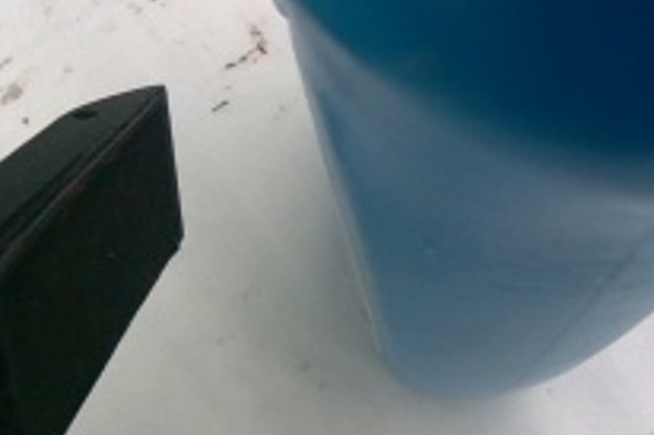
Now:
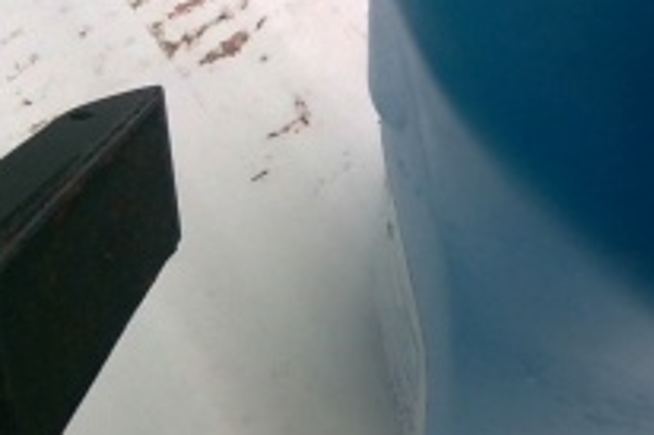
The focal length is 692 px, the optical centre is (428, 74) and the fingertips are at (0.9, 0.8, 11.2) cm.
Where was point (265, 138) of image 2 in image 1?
[223, 69]
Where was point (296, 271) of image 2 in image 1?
[261, 196]
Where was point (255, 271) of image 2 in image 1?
[221, 199]
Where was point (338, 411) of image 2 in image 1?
[310, 325]
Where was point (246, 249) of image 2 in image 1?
[208, 177]
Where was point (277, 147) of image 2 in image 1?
[236, 77]
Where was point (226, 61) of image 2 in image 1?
out of view
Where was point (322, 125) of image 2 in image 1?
[279, 53]
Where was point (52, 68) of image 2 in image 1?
[0, 11]
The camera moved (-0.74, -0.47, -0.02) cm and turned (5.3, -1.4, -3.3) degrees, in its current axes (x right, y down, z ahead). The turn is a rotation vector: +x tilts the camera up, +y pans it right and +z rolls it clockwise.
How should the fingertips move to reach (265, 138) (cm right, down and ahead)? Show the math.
In image 1: (223, 69)
Lens distortion: small
Corrected for the turn = (223, 69) rotated by (-5.3, 1.4, 3.3) degrees = (239, 122)
Disparity in x = 239 - 265 = -26 px
Pixels from centre = 239 - 428 = -189 px
Depth = (focal length · move right - pixels from centre · move ahead) / disparity = (692 · (-0.74) - (-189) · (-0.02)) / (-26) = (-512.08 - 3.78) / (-26) = -515.86 / (-26) = 19.8 cm
Right of the camera = (x - centre x) · depth / focal length = (265 - 428) · 19.8 / 692 = -4.7 cm
Down from the camera = (y - centre y) · depth / focal length = (138 - 74) · 19.8 / 692 = 1.8 cm
From the fingertips = (right, down, depth) - fingertips = (-4.7, 1.8, 19.8) - (0.9, 0.8, 11.2) = (-5.6, 1.0, 8.6) cm
Between the fingers? no
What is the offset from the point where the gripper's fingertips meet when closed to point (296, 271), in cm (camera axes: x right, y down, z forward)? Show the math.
In image 1: (261, 196)
Lens distortion: small
Corrected for the turn = (261, 196) rotated by (-5.3, 1.4, 3.3) degrees = (267, 253)
Disparity in x = 267 - 296 = -29 px
Pixels from centre = 267 - 428 = -161 px
Depth = (focal length · move right - pixels from centre · move ahead) / disparity = (692 · (-0.74) - (-161) · (-0.02)) / (-29) = (-512.08 - 3.22) / (-29) = -515.3 / (-29) = 17.8 cm
Right of the camera = (x - centre x) · depth / focal length = (296 - 428) · 17.8 / 692 = -3.4 cm
Down from the camera = (y - centre y) · depth / focal length = (271 - 74) · 17.8 / 692 = 5.1 cm
From the fingertips = (right, down, depth) - fingertips = (-3.4, 5.1, 17.8) - (0.9, 0.8, 11.2) = (-4.3, 4.3, 6.6) cm
Between the fingers? no
